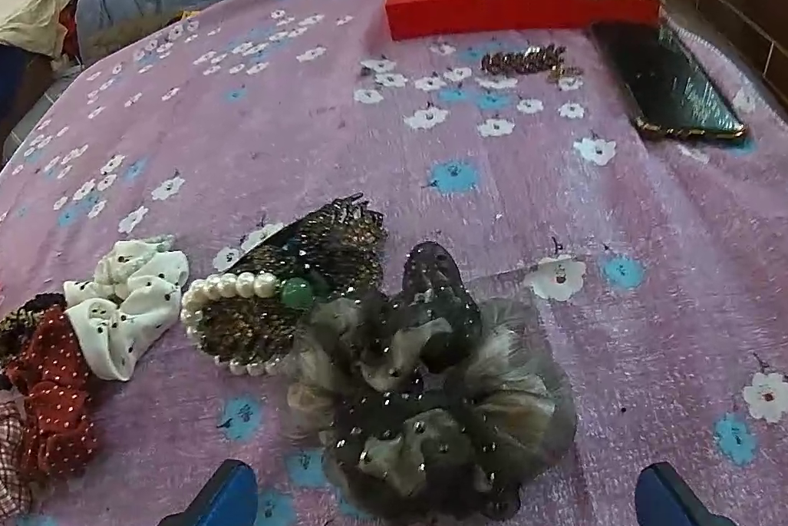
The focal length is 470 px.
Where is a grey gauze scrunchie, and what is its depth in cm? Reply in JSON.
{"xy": [431, 407], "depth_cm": 14.1}
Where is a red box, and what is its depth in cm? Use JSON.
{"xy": [515, 7], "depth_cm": 32.1}
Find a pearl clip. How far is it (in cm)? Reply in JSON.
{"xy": [239, 323], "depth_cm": 18.6}
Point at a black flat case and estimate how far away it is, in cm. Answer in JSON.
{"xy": [669, 85], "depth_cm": 26.9}
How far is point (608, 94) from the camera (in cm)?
27.8
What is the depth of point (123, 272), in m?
0.22
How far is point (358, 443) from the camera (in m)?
0.14
